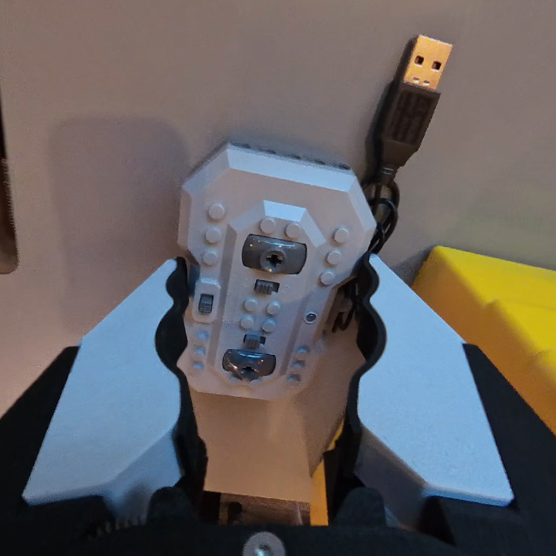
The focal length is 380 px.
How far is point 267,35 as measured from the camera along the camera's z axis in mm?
123

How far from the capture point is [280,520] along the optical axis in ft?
4.417

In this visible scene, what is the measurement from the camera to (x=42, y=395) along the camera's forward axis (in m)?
0.077

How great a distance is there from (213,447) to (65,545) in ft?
0.638

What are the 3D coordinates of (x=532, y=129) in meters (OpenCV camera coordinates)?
(0.092, -0.053, 0.140)

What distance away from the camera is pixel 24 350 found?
187 mm

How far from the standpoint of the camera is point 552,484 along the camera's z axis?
0.200 feet

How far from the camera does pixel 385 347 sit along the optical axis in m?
0.089

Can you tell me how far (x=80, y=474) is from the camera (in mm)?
62

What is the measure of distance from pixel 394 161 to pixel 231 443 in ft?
0.615

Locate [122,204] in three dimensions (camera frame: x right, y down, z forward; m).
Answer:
(-0.061, -0.028, 0.150)

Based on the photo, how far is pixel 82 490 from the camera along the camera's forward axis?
0.198 feet

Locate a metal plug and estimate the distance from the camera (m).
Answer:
(422, 71), 0.126 m
